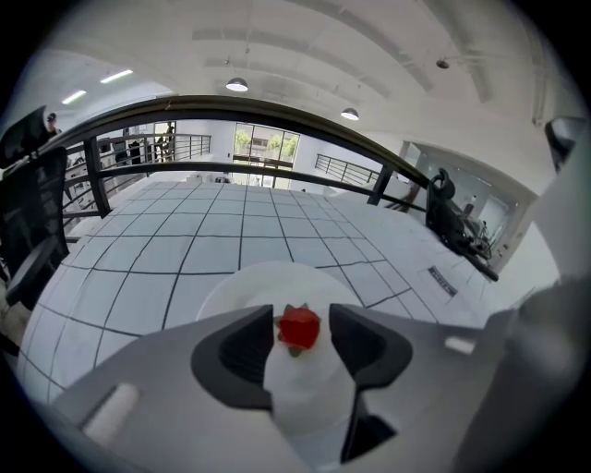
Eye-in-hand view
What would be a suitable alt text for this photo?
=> A fisheye view from a gripper reaching toward a small red object above a white grid-patterned surface in a bright indoor space.
From the strawberry at (298, 328), how far is pixel (253, 203) in inches?
=> 10.4 in
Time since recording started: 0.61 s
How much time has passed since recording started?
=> 0.61 seconds have passed since recording started.
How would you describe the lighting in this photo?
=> The scene is brightly lit, with ceiling lights and daylight coming through the windows.
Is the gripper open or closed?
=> Partly open
